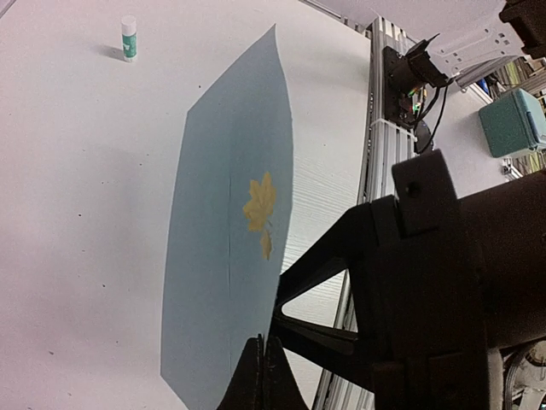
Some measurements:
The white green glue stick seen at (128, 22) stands 80 mm high.
